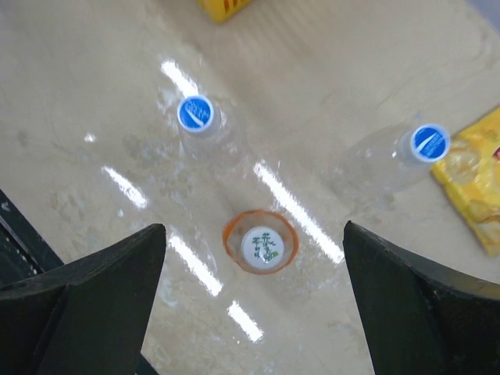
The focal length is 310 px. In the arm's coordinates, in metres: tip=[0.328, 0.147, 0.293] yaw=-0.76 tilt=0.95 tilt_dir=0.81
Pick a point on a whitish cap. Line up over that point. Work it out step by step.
Whitish cap: at (262, 244)
Spot straight below the gripper: (253, 225)
Gap right in the image ≈ 0.006 m
Gap up in the image ≈ -0.012 m
Image right, in the arm's axes = (cos(yaw), sin(yaw)) = (cos(-0.76), sin(-0.76)) = (0.725, -0.689)
Image up, in the arm's axes = (-sin(yaw), cos(yaw)) = (0.689, 0.725)
Move = gap right · image right + gap up · image up = 0.006 · (0.725, -0.689) + (-0.012) · (0.689, 0.725) = (-0.004, -0.013) m
Goal = tip + move = (0.328, 0.147) + (-0.004, -0.013) = (0.324, 0.134) m
Distance to move = √((-0.004)² + (-0.013)²) = 0.014 m
Already lined up (within 0.02 m)? 0.014 < 0.02, so yes
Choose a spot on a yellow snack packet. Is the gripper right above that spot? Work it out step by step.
Yellow snack packet: at (476, 176)
Spot straight below the gripper: (253, 225)
Gap right in the image ≈ 0.303 m
Gap up in the image ≈ 0.057 m
Image right, in the arm's axes = (cos(yaw), sin(yaw)) = (cos(-0.76), sin(-0.76)) = (0.725, -0.689)
Image up, in the arm's axes = (-sin(yaw), cos(yaw)) = (0.689, 0.725)
Move = gap right · image right + gap up · image up = 0.303 · (0.725, -0.689) + 0.057 · (0.689, 0.725) = (0.259, -0.167) m
Goal = tip + move = (0.328, 0.147) + (0.259, -0.167) = (0.587, -0.020) m
Distance to move = √(0.259² + (-0.167)²) = 0.308 m
Lined up (within 0.02 m)? 0.308 ≥ 0.02, so no
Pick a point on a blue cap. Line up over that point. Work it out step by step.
Blue cap: at (429, 141)
Spot straight below the gripper: (253, 225)
Gap right in the image ≈ 0.135 m
Gap up in the image ≈ 0.062 m
Image right, in the arm's axes = (cos(yaw), sin(yaw)) = (cos(-0.76), sin(-0.76)) = (0.725, -0.689)
Image up, in the arm's axes = (-sin(yaw), cos(yaw)) = (0.689, 0.725)
Move = gap right · image right + gap up · image up = 0.135 · (0.725, -0.689) + 0.062 · (0.689, 0.725) = (0.141, -0.048) m
Goal = tip + move = (0.328, 0.147) + (0.141, -0.048) = (0.469, 0.099) m
Distance to move = √(0.141² + (-0.048)²) = 0.149 m
Already lined up (within 0.02 m)? 0.149 ≥ 0.02, so no
